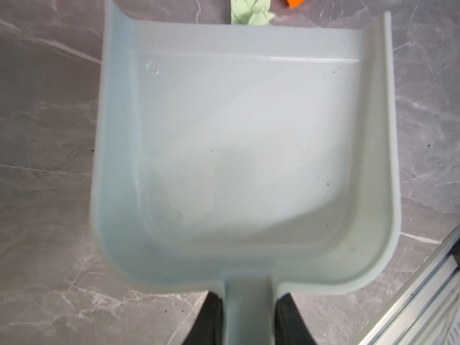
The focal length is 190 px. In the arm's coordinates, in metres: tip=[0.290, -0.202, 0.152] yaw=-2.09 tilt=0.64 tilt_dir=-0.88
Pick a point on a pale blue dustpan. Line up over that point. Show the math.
Pale blue dustpan: pixel (241, 143)
Where the gripper would land: (247, 281)
Gap right in the picture ≈ -0.003 m
Gap up in the picture ≈ 0.064 m
Picture right, in the arm's axes = (cos(yaw), sin(yaw)) = (cos(-2.09), sin(-2.09)) = (-0.496, -0.868)
Picture up, in the arm's axes = (-sin(yaw), cos(yaw)) = (0.868, -0.496)
Move = gap right * picture right + gap up * picture up = -0.003 * (-0.496, -0.868) + 0.064 * (0.868, -0.496) = (0.057, -0.029) m
Target = tip + move = (0.290, -0.202) + (0.057, -0.029) = (0.347, -0.231) m
Length of the move = sqrt(0.057^2 + (-0.029)^2) = 0.064 m
Lined up already (within 0.02 m)? 0.064 >= 0.02, so no
